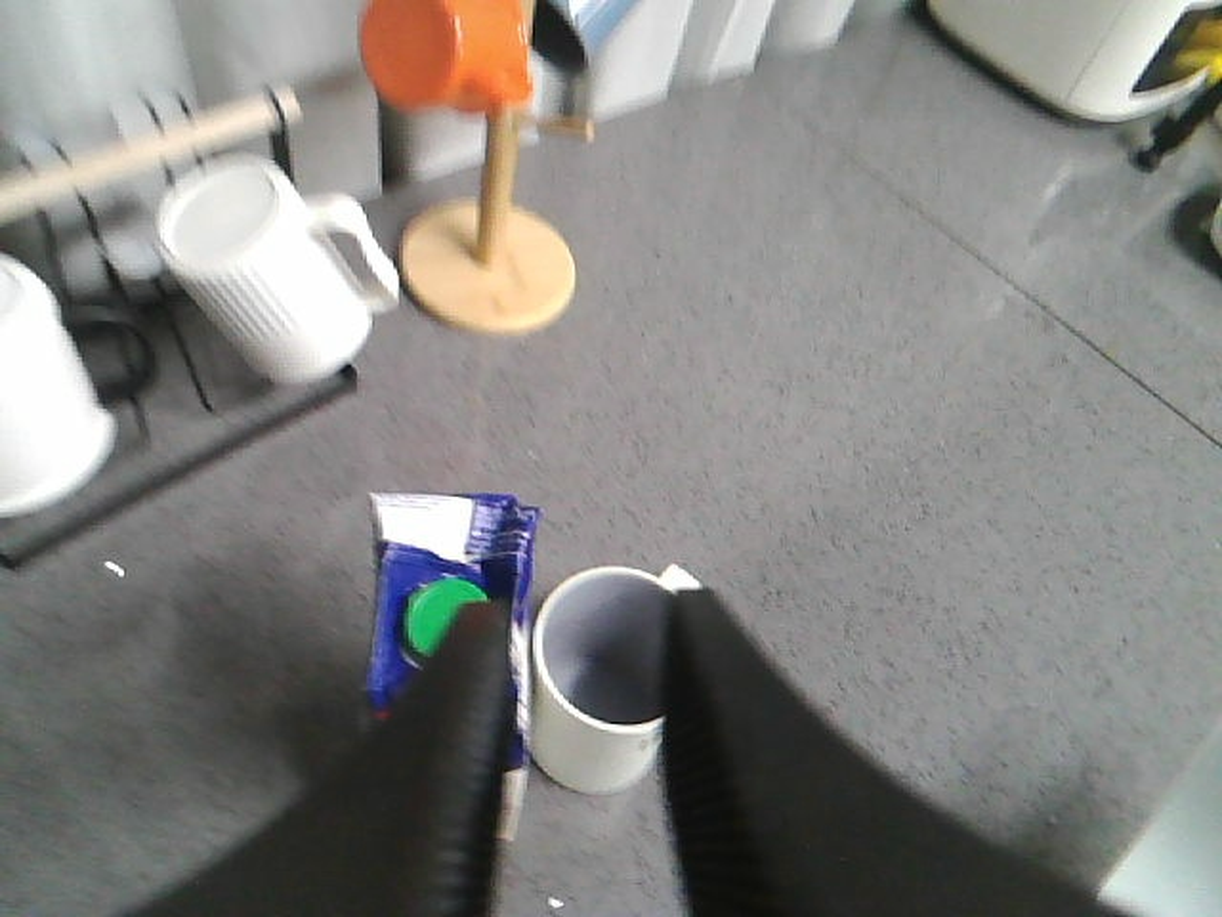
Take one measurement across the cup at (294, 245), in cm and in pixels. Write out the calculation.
Physical size ~ 9.6 cm
Opposite edges: (212, 317), (350, 197)
Apparent size = sqrt((350 - 212)**2 + (317 - 197)**2) = 183 px
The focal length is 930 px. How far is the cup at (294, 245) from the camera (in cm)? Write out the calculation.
Distance = focal length * physical size / apparent size = 930 * 9.6 / 183 = 48.8 cm
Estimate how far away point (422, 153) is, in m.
0.75
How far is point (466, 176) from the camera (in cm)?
78.8
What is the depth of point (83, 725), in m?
0.47
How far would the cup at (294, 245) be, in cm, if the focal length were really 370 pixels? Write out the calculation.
Distance = focal length * physical size / apparent size = 370 * 9.6 / 183 = 19.4 cm
